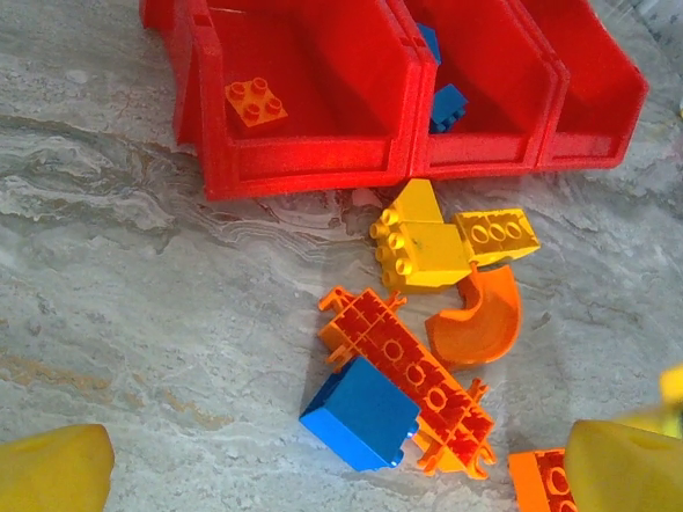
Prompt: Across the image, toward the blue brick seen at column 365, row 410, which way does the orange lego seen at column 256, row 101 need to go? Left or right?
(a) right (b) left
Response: (a)

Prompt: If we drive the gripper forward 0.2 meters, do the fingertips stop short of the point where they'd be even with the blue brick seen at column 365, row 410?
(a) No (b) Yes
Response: (a)

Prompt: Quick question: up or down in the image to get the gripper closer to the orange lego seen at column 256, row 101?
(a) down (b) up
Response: (b)

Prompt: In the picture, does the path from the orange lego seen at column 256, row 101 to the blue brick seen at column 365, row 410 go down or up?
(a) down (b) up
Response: (a)

